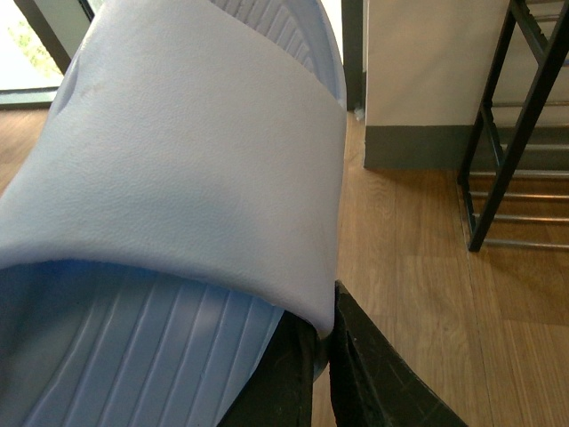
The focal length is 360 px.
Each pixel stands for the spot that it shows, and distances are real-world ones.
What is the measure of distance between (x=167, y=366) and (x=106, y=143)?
76mm

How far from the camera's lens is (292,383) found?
0.062 m

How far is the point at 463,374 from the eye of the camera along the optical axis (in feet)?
1.732

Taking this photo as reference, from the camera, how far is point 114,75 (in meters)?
0.074

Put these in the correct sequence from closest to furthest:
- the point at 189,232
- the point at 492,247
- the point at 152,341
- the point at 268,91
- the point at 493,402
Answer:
the point at 189,232, the point at 268,91, the point at 152,341, the point at 493,402, the point at 492,247

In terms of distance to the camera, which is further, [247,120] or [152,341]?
[152,341]

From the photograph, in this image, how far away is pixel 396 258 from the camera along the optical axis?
0.666 meters

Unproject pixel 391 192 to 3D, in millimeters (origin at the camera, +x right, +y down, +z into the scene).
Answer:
(232, -56, 766)

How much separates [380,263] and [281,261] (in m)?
0.623

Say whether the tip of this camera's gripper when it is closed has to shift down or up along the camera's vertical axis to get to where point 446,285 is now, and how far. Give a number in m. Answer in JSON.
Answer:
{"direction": "down", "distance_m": 0.095}

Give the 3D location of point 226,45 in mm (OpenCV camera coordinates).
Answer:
(-14, -42, 85)

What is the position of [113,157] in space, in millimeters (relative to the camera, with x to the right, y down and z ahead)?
(-31, -11, 65)

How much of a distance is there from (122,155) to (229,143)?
0.068 feet

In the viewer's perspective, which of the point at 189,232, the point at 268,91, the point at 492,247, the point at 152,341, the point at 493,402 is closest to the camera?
the point at 189,232

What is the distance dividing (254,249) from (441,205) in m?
0.736

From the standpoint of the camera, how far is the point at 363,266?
2.179 feet

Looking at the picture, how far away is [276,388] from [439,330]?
1.939 feet

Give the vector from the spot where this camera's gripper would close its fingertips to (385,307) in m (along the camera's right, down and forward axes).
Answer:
(0.165, 0.132, 0.509)

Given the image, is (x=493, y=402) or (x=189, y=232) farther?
(x=493, y=402)

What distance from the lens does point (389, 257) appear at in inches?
26.28

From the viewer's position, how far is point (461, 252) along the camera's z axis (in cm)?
65.5

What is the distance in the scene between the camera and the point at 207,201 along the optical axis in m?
0.065

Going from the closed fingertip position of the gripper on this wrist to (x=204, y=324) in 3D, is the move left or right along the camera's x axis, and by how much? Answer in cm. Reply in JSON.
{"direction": "left", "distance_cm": 3.5}

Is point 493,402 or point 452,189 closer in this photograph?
point 493,402

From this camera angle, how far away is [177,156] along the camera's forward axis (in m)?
0.067

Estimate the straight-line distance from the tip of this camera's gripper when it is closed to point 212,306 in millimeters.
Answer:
39

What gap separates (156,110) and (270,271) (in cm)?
3.9
